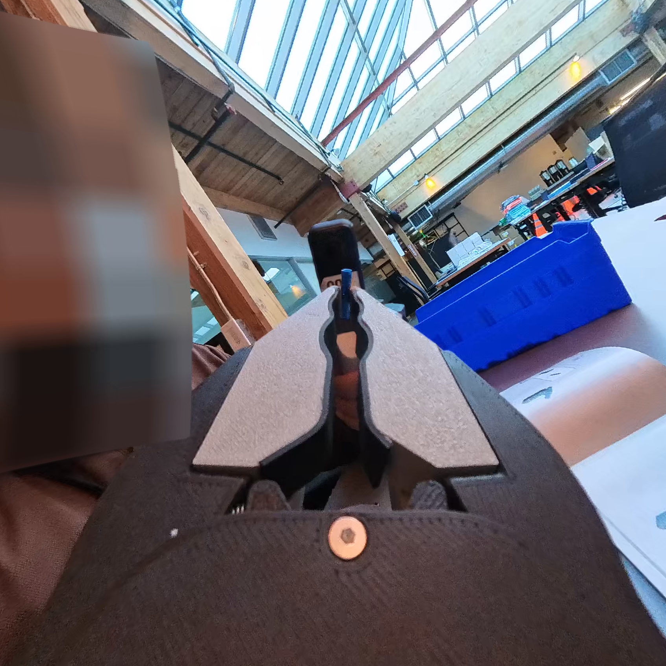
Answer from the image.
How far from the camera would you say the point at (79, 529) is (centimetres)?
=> The depth is 26.0 centimetres.
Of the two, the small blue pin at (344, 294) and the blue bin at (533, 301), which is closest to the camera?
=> The nearer one is the small blue pin.
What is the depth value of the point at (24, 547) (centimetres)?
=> Around 23.2 centimetres.
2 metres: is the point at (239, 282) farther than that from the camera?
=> No
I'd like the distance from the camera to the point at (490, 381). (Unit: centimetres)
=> Approximately 38.8 centimetres.
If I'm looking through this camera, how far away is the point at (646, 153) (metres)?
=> 1.116 metres, roughly.
